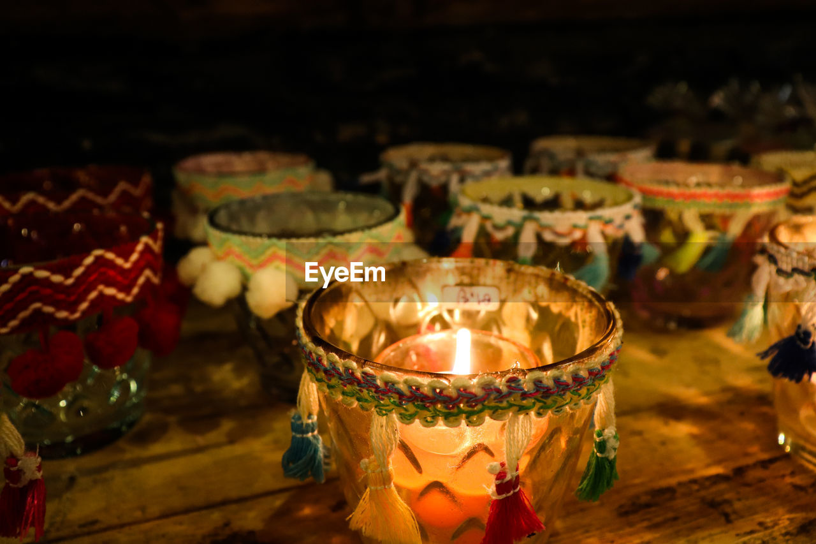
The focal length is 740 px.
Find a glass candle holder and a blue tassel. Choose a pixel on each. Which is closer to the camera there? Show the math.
Glass candle holder: at (283, 261), depth ≈ 27.0 cm
Blue tassel: at (305, 451), depth ≈ 21.9 cm
Depths: 21.9 < 27.0
Answer: blue tassel
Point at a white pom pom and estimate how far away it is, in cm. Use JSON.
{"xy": [270, 291], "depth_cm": 26.7}
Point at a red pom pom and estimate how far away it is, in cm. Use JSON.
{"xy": [47, 367], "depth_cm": 23.4}
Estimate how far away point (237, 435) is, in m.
0.284
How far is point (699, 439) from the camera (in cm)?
28.0
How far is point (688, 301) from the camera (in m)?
0.368
